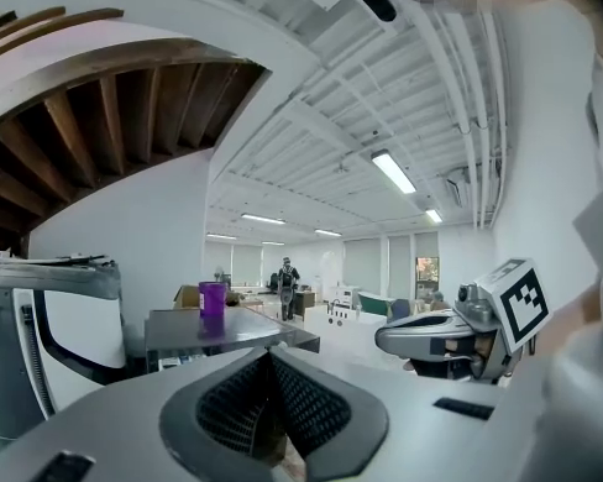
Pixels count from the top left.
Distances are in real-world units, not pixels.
Give an estimate of the distance between point (421, 260) and point (337, 211).
Answer:
Approximately 3.08 m
how far away is point (355, 119) from the camera in this shot
Answer:
Approximately 1.84 m
Which has the larger distance to the camera, point (370, 262) or point (407, 131)?
Answer:
Point (370, 262)
